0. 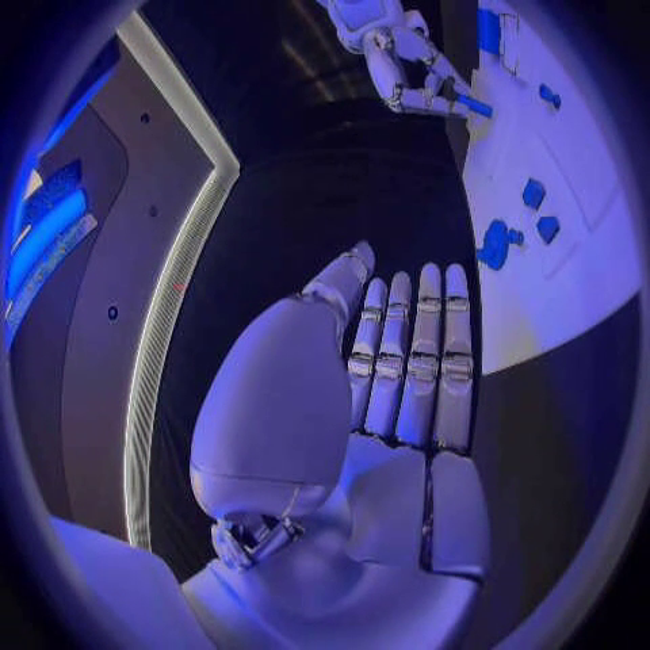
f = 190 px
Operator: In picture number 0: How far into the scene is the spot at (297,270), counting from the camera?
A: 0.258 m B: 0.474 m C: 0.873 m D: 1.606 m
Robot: C
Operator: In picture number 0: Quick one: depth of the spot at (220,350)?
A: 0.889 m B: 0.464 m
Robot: A
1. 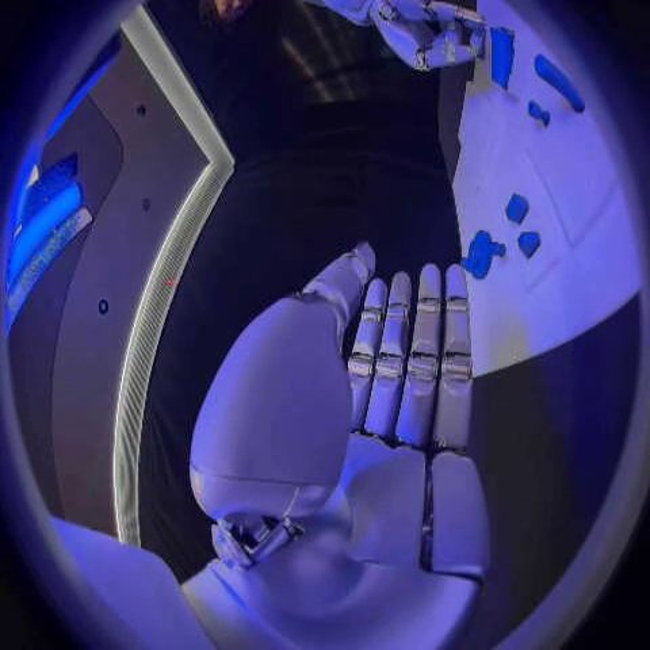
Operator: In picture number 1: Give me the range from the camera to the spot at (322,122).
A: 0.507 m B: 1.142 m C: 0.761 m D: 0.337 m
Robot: B
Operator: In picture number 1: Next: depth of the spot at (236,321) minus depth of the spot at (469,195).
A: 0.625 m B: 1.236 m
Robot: A
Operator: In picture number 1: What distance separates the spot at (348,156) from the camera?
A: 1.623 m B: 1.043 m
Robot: B
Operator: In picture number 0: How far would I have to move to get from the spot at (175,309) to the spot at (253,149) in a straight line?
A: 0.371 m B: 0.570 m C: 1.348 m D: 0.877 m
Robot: C
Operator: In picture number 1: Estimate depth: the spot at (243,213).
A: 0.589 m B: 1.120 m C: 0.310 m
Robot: B
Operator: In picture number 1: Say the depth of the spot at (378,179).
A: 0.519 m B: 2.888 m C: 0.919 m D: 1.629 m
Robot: C
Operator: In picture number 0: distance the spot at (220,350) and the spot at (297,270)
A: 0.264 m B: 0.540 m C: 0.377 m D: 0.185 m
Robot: B
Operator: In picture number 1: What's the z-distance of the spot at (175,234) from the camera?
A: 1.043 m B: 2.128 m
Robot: A
